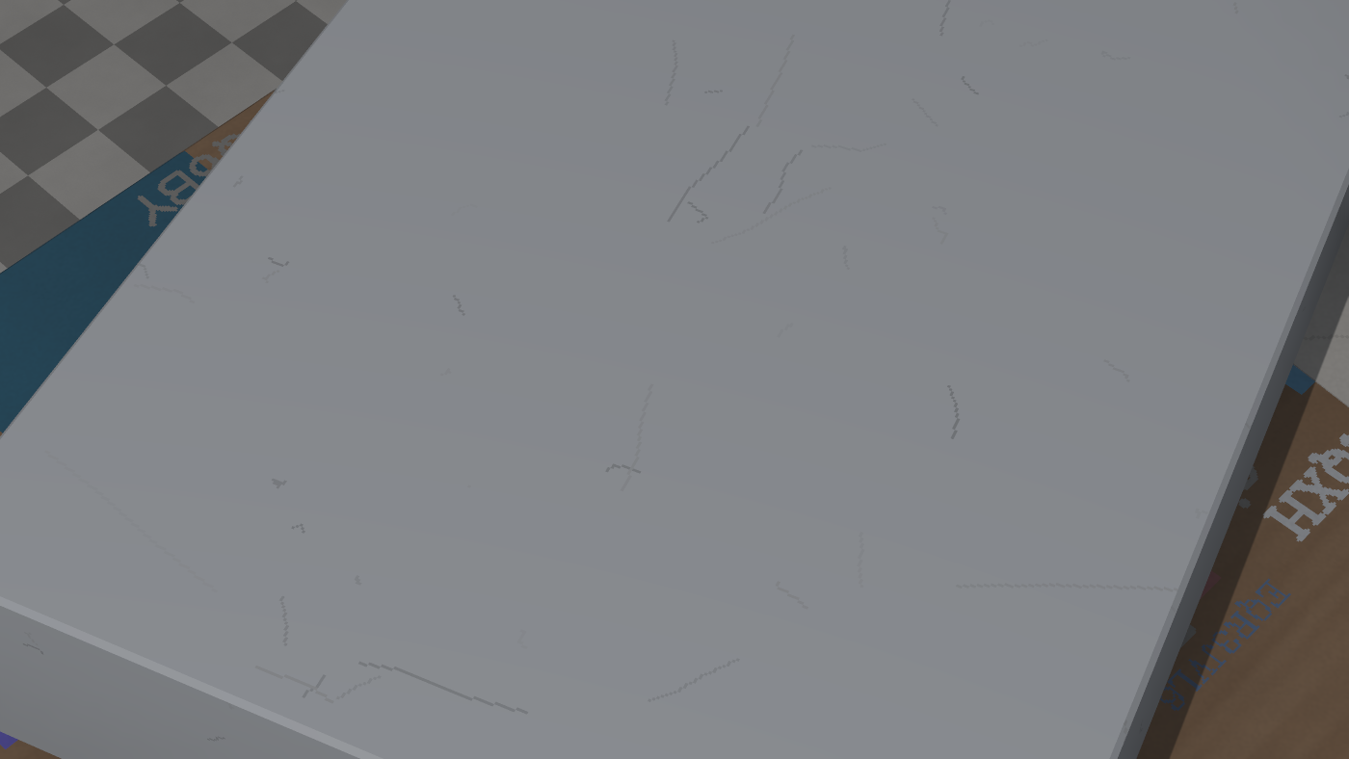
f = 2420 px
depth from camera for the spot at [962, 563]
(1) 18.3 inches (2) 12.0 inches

(2)

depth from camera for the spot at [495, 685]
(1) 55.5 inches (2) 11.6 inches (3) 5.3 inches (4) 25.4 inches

(2)

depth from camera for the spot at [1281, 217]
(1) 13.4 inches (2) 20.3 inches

(1)

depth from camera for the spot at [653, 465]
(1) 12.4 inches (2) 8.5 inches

(1)

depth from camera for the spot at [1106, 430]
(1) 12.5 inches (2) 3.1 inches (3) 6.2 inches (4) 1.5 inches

(1)

